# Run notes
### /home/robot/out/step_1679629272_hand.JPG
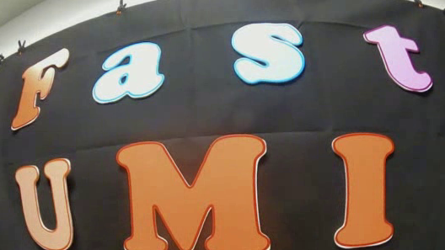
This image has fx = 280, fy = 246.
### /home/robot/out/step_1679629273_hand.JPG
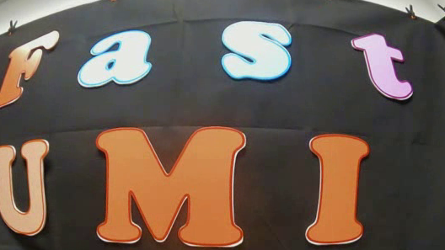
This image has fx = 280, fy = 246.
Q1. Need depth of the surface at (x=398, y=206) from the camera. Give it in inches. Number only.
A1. 21.7

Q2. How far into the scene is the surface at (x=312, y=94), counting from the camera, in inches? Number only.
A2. 25.1

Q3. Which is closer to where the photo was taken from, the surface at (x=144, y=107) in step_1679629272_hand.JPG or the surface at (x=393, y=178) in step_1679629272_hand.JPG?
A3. surface at (x=393, y=178) in step_1679629272_hand.JPG

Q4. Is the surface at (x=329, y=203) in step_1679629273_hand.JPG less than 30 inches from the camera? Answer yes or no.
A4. yes

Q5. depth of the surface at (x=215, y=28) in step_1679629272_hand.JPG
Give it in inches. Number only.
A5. 28.0

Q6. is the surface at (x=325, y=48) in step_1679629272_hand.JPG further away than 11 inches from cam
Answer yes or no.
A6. yes

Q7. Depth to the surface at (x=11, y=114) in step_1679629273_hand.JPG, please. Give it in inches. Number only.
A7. 24.4

